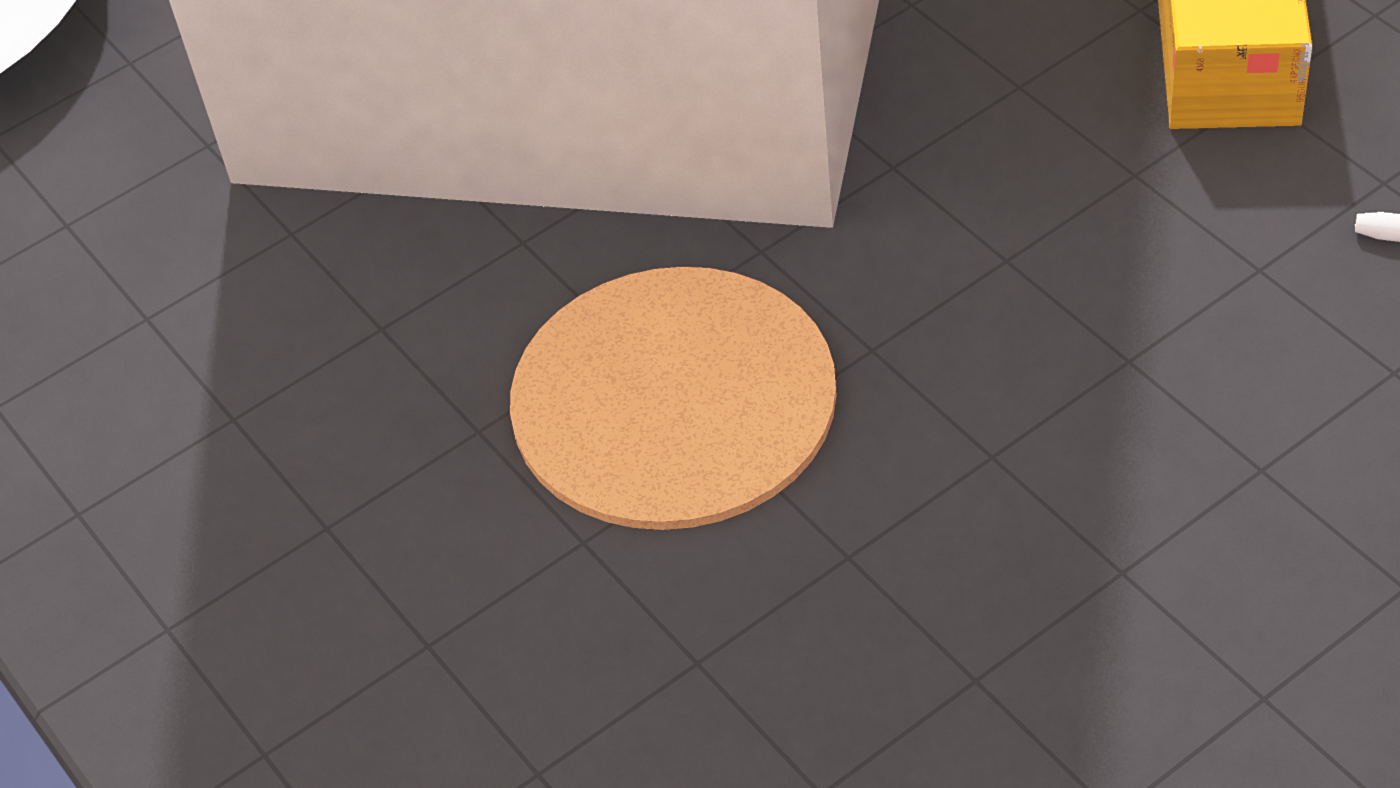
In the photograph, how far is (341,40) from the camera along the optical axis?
0.759m

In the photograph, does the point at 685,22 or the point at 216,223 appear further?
the point at 216,223

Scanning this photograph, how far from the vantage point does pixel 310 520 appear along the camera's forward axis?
73.0 cm

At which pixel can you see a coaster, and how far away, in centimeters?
(673,398), 74.2 centimeters

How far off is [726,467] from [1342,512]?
174mm

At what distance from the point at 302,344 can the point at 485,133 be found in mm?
87

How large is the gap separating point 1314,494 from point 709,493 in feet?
0.561

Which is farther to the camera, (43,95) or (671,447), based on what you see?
(43,95)

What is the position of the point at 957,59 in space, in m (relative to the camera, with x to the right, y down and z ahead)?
(0.085, -0.111, 0.827)

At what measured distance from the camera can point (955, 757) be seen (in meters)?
0.661

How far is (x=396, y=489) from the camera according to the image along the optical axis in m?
0.734

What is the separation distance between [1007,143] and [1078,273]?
2.35 inches

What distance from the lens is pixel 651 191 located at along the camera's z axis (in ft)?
2.581

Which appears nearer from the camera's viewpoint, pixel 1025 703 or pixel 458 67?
pixel 1025 703

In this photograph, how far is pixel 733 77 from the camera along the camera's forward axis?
0.741 m

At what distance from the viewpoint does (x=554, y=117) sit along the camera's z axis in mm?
768

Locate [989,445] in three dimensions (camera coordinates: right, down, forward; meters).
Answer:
(0.084, 0.015, 0.725)

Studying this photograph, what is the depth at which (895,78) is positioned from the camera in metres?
0.824
